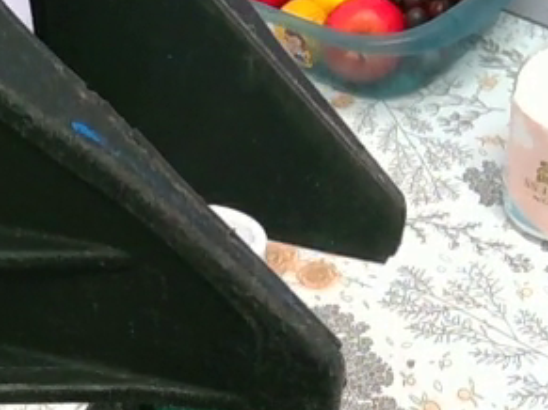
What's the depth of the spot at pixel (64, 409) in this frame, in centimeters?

about 52.7 cm

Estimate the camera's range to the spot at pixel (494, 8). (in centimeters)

about 67.3 cm

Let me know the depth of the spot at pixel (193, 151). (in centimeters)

about 14.4 cm

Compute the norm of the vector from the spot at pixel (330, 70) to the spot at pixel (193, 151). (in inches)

about 23.1 in

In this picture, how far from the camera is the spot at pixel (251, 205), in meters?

about 0.147 m

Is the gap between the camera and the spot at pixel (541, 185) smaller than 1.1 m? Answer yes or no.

yes

